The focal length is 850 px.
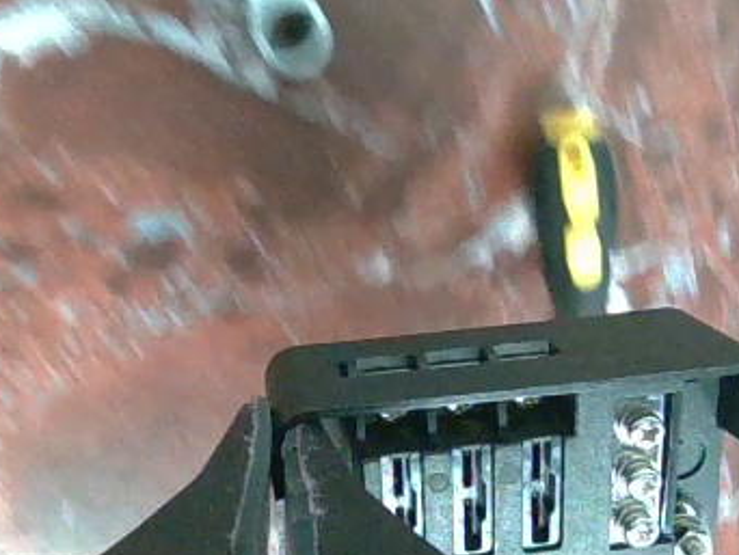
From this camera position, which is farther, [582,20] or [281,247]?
[582,20]

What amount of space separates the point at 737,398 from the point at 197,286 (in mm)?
148

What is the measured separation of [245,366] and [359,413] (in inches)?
4.82

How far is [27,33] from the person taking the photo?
0.217 meters

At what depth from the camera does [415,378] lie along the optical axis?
144 mm

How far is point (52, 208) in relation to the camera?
225 millimetres

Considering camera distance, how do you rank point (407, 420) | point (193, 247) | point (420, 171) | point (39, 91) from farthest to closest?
point (420, 171) > point (193, 247) > point (39, 91) > point (407, 420)

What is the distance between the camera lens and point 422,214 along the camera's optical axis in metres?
0.272

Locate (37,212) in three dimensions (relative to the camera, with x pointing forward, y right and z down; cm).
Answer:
(22.4, -9.1, -1.8)

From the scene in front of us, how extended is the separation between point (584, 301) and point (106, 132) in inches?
6.23

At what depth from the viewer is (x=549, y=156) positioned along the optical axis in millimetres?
269

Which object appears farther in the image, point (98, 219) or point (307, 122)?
point (307, 122)

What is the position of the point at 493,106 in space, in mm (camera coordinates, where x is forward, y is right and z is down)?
(276, 39, -54)

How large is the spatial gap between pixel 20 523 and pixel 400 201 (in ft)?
0.490

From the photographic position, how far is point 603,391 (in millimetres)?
144

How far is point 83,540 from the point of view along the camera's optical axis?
0.790 feet

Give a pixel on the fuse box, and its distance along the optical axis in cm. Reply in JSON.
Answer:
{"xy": [539, 415], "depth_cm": 14.8}

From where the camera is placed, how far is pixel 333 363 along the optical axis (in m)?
0.149
